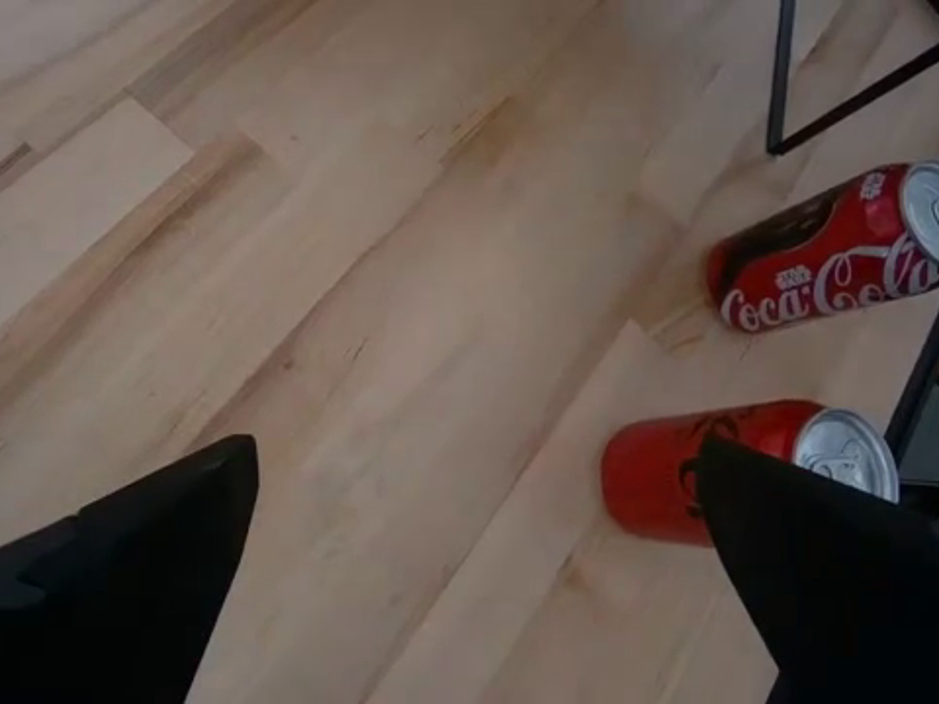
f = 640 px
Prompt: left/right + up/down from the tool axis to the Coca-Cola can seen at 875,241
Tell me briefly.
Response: 20 cm right and 1 cm up in the tool frame.

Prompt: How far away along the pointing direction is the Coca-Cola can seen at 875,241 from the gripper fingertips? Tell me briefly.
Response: Approximately 20 cm.

